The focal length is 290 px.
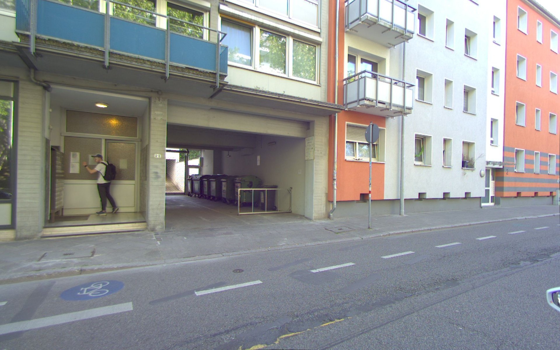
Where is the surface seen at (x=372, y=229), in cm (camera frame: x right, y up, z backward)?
(269, -152, -858)

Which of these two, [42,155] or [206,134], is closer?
[42,155]

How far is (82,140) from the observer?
28.6ft

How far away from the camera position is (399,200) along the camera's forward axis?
11861 mm

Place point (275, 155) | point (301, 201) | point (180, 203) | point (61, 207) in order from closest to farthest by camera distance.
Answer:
point (61, 207) < point (301, 201) < point (275, 155) < point (180, 203)

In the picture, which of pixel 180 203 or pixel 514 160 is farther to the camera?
pixel 514 160

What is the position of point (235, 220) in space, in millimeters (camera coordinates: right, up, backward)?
(-1442, -1311, -8932)

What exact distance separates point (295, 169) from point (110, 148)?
21.0 ft

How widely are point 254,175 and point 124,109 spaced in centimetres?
605

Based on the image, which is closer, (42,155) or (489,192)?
(42,155)

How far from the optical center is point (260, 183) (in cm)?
1247

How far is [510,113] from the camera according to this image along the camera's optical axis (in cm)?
1732

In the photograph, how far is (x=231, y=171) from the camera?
17345 millimetres

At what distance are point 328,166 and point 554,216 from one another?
1128cm

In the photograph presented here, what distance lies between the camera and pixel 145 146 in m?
7.54

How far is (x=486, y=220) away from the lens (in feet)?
37.4

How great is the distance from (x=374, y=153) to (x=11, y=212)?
1137 cm

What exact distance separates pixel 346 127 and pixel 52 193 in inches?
368

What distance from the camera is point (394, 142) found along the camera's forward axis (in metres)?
12.0

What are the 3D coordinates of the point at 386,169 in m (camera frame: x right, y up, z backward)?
(4.26, 0.28, -11.75)

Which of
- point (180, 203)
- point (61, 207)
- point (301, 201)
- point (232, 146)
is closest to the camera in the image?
point (61, 207)

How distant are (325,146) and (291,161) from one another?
1711mm

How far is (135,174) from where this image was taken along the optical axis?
948 cm
